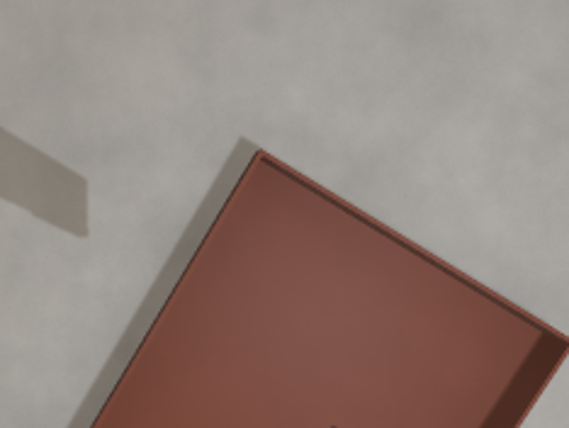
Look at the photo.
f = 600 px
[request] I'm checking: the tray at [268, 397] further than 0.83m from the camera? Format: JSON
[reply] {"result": false}
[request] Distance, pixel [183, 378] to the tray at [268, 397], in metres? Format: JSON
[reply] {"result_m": 0.054}
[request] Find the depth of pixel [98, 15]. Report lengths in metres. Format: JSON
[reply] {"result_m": 0.346}
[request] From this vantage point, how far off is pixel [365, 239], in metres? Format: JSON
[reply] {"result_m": 0.373}
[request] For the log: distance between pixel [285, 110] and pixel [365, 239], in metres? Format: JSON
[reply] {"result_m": 0.091}
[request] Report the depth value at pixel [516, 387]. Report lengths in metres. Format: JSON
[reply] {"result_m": 0.385}
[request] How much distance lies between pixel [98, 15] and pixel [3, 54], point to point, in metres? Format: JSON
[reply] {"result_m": 0.060}
